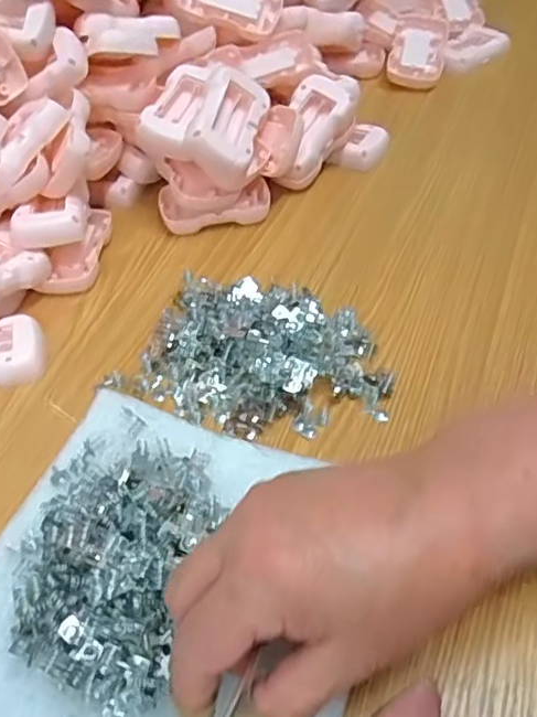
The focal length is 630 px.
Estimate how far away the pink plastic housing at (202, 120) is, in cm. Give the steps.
Endpoints: (136, 126), (251, 180)
Real size ≈ 9.8 cm
Apparent size = sqrt((251 - 136)^2 + (180 - 126)^2) = 127 px
Distance = focal length * real size / apparent size = 630 * 9.8 / 127 = 48.6 cm
